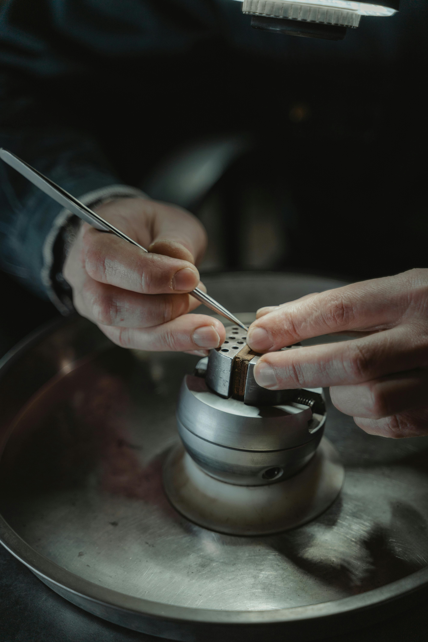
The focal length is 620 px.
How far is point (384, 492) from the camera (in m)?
0.354
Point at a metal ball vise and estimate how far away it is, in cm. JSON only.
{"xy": [248, 449], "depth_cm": 31.9}
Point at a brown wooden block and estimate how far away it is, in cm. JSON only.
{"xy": [241, 371], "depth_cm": 32.7}
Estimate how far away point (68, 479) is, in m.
0.368
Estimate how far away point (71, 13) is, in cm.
47.9
